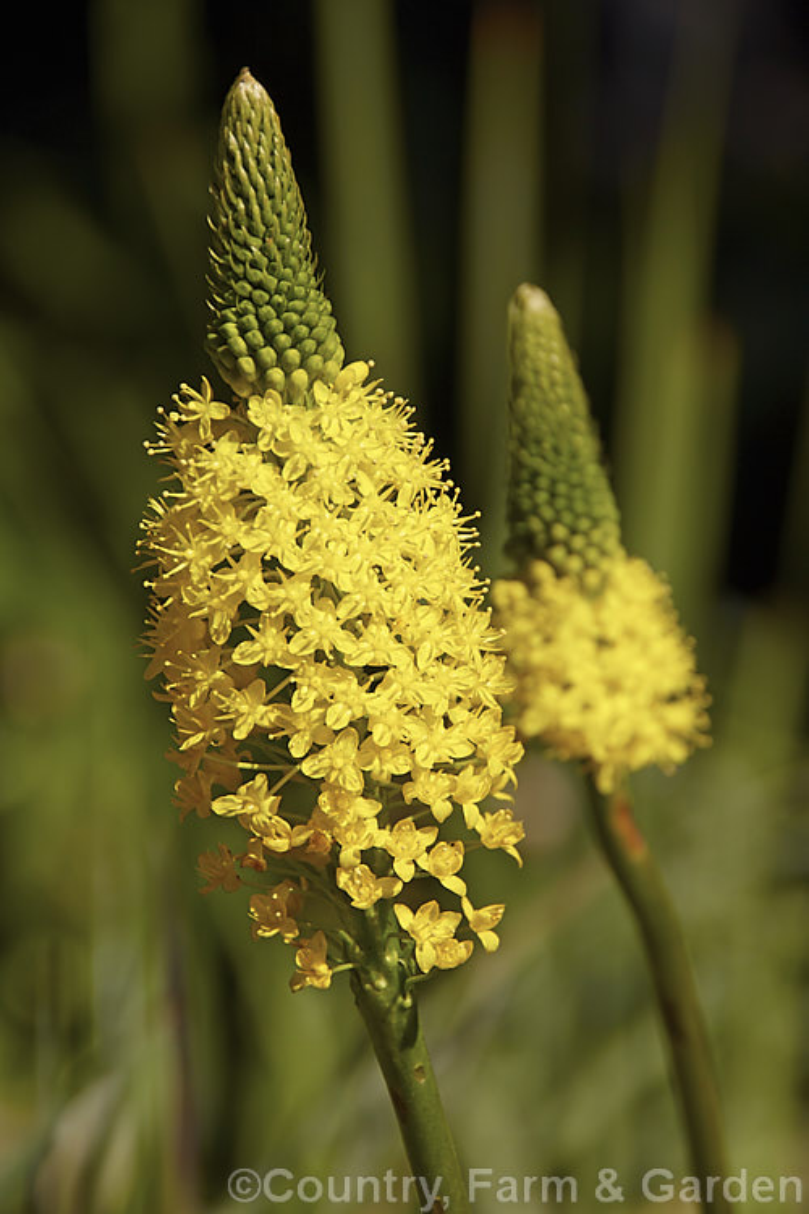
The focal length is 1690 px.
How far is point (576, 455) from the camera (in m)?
0.282
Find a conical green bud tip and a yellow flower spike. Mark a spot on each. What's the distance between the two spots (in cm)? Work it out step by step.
Conical green bud tip: pixel (264, 259), depth ≈ 22.6 cm
Yellow flower spike: pixel (316, 612), depth ≈ 22.3 cm
Gap in the image plane ≈ 4.8 cm
Depth gap = 22.6 - 22.3 = 0.3 cm
Distance = sqrt(gap in the image plane^2 + depth gap^2) = sqrt(4.8^2 + 0.3^2) = 4.8 cm
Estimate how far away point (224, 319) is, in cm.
22.9
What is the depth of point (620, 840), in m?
0.280
